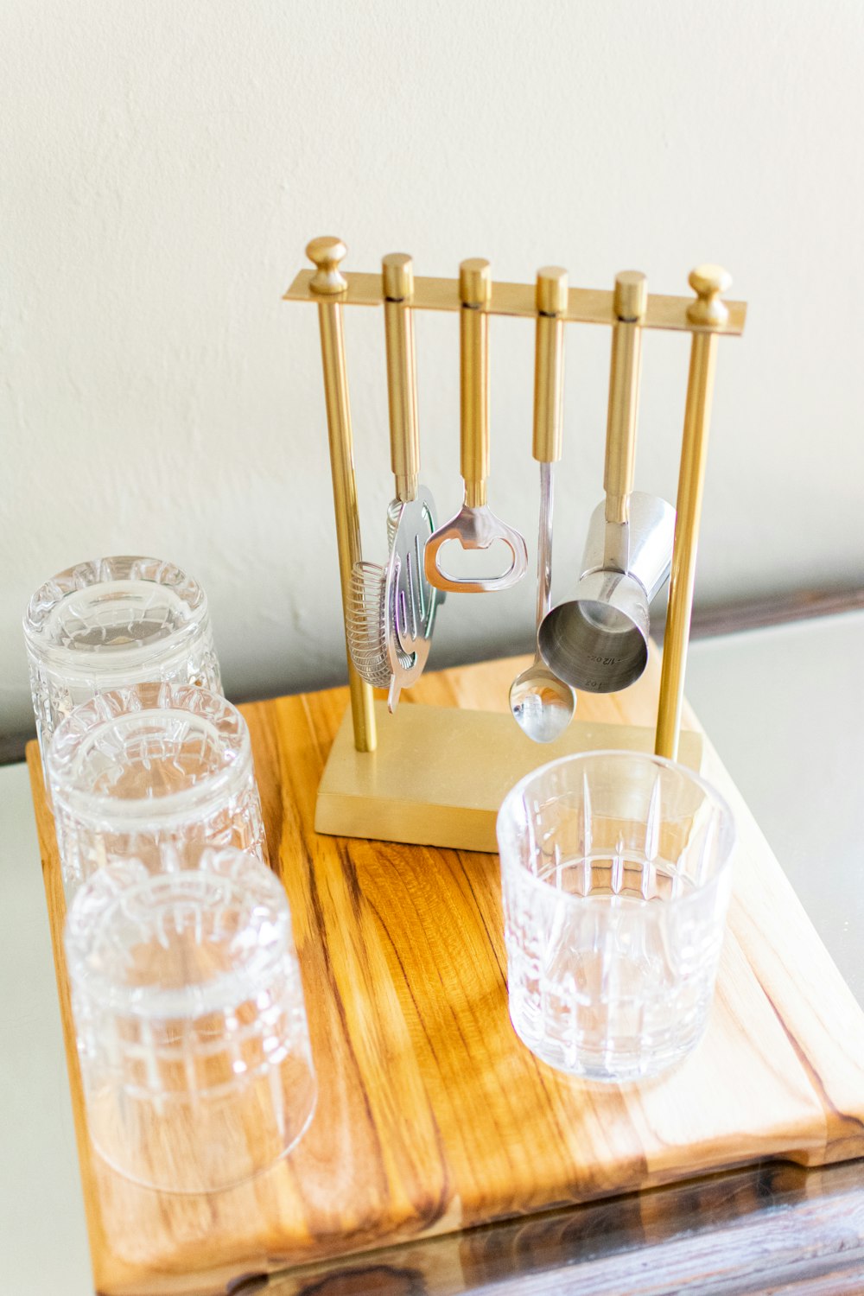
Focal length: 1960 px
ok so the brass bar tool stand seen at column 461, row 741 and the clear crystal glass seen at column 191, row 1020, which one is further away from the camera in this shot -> the brass bar tool stand
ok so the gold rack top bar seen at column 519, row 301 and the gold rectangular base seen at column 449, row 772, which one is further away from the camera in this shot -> the gold rectangular base
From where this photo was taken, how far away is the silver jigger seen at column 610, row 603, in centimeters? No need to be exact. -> 71 cm
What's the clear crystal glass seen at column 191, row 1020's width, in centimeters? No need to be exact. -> 8 cm
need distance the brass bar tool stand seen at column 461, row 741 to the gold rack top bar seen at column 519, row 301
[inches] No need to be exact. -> 8 in
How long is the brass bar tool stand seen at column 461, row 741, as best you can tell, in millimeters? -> 228 mm
